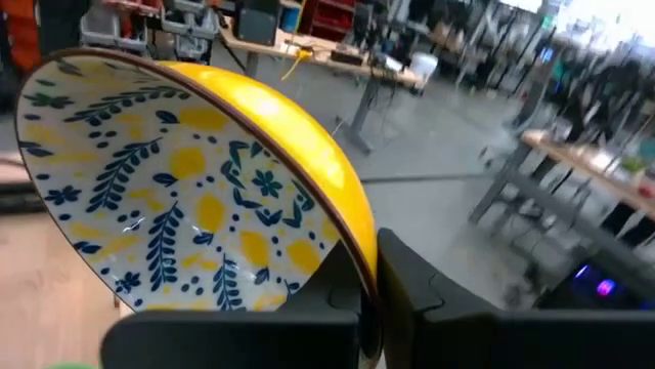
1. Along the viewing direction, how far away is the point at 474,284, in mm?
Depth: 2050 millimetres.
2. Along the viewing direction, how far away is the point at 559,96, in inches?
That's 132.0 inches.
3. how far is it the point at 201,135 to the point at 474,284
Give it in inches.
Straight line: 88.2 inches.
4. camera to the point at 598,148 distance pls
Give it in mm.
Maybe 2388 millimetres.
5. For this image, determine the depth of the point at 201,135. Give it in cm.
That's 14.4 centimetres.
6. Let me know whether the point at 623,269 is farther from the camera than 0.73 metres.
Yep
